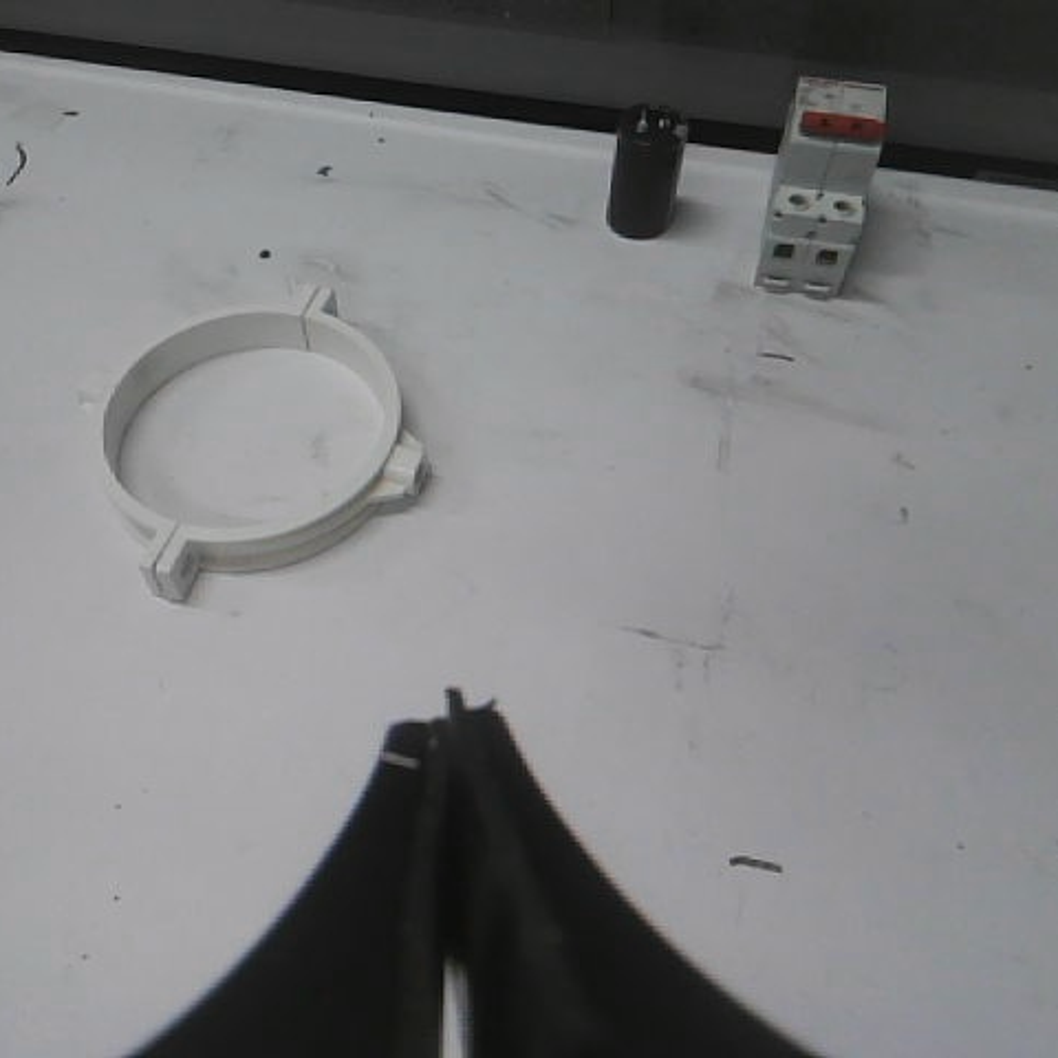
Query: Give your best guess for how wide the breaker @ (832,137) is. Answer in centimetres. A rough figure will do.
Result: roughly 4 cm
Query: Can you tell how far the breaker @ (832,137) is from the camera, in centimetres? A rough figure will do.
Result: roughly 43 cm
